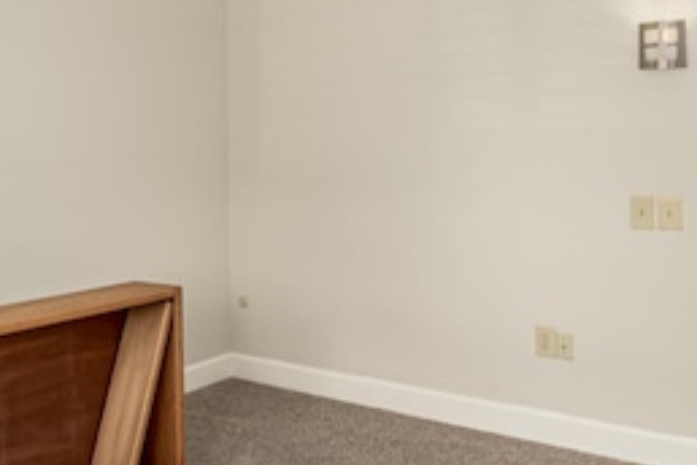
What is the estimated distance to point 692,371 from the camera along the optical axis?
3460 mm

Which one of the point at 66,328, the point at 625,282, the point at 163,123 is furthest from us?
the point at 163,123

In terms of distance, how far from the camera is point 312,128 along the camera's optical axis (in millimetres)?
4308

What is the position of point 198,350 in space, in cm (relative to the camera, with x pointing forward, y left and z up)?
(453, 78, -59)

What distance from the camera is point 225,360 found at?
4673 mm

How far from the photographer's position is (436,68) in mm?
3900

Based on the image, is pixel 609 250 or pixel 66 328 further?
pixel 609 250

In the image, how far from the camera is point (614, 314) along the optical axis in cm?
360

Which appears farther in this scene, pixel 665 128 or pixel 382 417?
pixel 382 417

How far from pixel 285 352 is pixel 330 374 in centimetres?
30

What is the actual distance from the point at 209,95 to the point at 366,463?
2.02m

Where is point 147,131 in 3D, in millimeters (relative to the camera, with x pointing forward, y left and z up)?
(4104, 978, 494)

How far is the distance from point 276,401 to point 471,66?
1.85 meters

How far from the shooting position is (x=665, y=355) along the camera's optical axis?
3.51 m

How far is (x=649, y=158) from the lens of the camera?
3441mm

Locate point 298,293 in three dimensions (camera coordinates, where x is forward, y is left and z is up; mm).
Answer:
(4465, 263, -297)

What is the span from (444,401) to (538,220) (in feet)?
3.11

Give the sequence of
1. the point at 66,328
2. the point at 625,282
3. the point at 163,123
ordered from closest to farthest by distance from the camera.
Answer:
the point at 66,328, the point at 625,282, the point at 163,123

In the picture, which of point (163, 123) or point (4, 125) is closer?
point (4, 125)

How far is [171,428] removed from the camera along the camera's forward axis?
10.4ft

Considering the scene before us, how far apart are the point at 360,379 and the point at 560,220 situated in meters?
1.28

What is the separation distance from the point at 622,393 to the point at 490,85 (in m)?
1.36

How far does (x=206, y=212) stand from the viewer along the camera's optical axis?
4503mm
